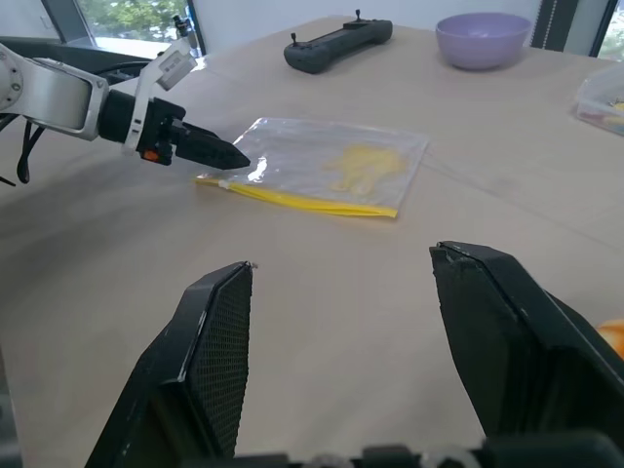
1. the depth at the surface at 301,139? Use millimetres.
435
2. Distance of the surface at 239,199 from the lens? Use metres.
0.369
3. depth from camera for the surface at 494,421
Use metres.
0.069
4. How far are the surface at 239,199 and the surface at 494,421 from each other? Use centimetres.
32.3
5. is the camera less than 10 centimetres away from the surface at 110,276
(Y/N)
N
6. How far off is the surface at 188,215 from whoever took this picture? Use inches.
14.2
